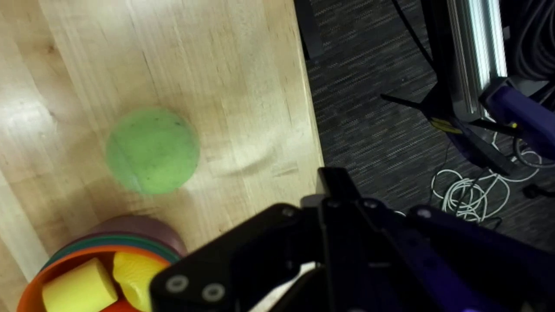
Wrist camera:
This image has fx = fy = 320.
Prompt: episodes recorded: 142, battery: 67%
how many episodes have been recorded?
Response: 142 episodes have been recorded.

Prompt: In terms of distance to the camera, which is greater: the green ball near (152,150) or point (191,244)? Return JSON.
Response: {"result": "point (191,244)"}

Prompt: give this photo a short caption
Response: wooden tabletop with colorful stacked bowls

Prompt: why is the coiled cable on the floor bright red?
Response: it isn't red, the coiled cable on the floor is white.

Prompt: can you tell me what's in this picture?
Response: a round green object sits on a light wooden table near some stacked bowls holding yellow things, with a dark gripper in front and cables on the dark floor to the right.

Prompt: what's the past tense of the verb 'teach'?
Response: the past tense of 'teach' is 'taught'.

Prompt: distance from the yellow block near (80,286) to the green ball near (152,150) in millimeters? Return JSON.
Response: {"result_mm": 110}

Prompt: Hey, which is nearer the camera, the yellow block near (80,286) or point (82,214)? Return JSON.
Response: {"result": "yellow block near (80,286)"}

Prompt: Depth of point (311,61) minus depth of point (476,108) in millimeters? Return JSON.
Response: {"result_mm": 949}

